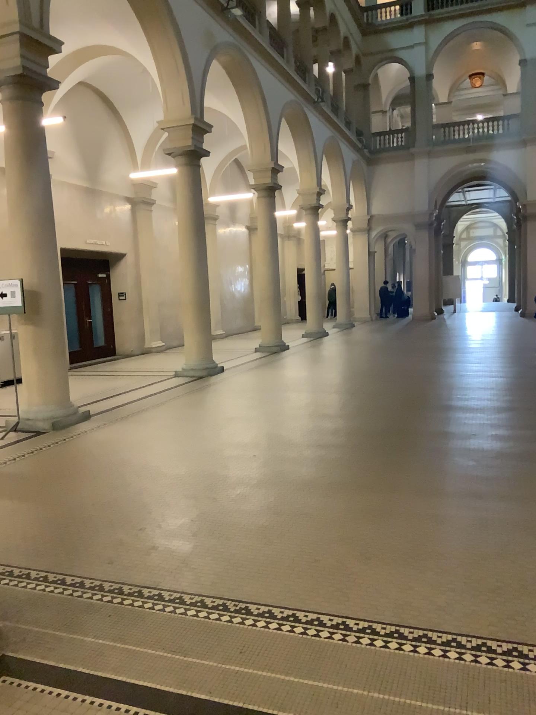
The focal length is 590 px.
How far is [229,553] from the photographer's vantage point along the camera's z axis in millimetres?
3535

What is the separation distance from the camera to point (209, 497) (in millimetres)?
4473

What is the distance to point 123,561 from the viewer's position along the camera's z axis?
3471mm

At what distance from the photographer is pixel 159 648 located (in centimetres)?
262

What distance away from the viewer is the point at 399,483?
4582 mm

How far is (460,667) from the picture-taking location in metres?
2.41

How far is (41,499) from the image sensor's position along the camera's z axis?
4531 mm

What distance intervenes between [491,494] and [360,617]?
73.1 inches

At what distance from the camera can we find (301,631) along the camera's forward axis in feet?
8.85

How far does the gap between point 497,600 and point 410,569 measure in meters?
0.48

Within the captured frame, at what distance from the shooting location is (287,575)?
324cm

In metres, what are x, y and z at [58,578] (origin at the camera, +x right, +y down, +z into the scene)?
(-1.16, 1.27, 3.31)

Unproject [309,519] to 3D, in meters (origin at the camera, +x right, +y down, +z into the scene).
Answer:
(0.29, 1.14, 3.99)

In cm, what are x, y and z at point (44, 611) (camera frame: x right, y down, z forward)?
(-111, 131, 297)
